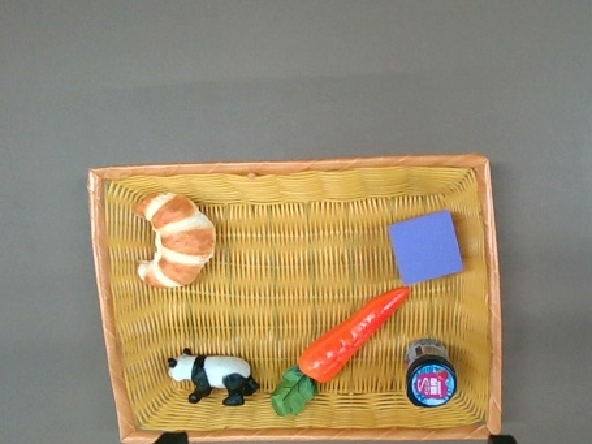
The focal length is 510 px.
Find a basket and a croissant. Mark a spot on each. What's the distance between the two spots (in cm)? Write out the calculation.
Basket: pixel (303, 248), depth: about 55.5 cm
Croissant: pixel (185, 241), depth: about 50.8 cm
Gap in the image plane: about 11.4 cm
Depth gap = 55.5 - 50.8 = 4.7 cm
Distance = sqrt(gap in the image plane^2 + depth gap^2) = sqrt(11.4^2 + 4.7^2) = 12.3 cm
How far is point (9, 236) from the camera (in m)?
0.57
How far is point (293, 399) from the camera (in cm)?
53.8
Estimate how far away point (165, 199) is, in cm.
51.5
